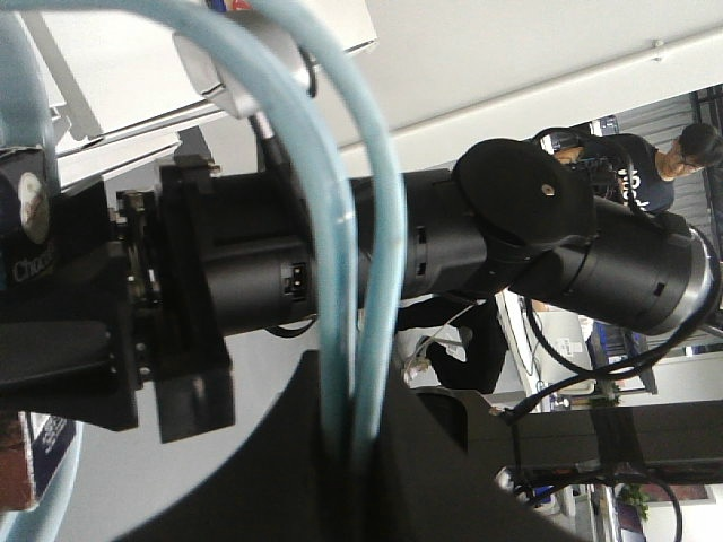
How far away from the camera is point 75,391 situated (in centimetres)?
17.9

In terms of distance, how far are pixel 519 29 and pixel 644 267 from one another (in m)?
1.059

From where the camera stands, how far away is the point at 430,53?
4.102ft

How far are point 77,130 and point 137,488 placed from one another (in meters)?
1.067

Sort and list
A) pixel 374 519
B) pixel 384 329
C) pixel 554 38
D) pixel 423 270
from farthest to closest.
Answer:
pixel 554 38 > pixel 423 270 > pixel 384 329 > pixel 374 519

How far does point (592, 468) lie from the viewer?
1.302 ft

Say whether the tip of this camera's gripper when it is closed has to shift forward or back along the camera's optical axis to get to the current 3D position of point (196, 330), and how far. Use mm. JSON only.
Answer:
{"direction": "forward", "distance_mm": 62}

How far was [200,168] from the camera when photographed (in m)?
0.211

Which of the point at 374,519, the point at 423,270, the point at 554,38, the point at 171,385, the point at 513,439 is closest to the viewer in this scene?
the point at 374,519

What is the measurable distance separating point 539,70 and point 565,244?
1082 millimetres

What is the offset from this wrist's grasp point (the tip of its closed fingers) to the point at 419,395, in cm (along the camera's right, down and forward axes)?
(6.1, 9.7, 35.7)

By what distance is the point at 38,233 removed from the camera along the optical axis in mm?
203

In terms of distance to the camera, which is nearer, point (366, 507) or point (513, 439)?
point (366, 507)

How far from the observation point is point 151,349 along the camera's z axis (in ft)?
0.597

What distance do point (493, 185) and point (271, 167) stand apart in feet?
0.347

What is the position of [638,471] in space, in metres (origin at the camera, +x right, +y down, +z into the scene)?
(0.201, 0.155, 0.389)

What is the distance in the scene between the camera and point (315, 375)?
99mm

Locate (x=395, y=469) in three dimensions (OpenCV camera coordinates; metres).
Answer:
(0.006, 0.029, 0.073)

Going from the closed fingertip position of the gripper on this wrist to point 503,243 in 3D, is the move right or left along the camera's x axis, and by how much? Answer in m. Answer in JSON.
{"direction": "right", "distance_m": 0.069}

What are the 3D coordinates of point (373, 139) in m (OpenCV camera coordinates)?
(0.004, -0.018, 0.090)

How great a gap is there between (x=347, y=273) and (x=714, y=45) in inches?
52.59

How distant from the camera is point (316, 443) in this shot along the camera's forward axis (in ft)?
0.274

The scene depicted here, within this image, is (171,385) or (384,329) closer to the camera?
(384,329)

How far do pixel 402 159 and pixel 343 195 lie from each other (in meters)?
1.304

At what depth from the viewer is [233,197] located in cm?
21.2

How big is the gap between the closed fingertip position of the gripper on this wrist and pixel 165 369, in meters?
0.081
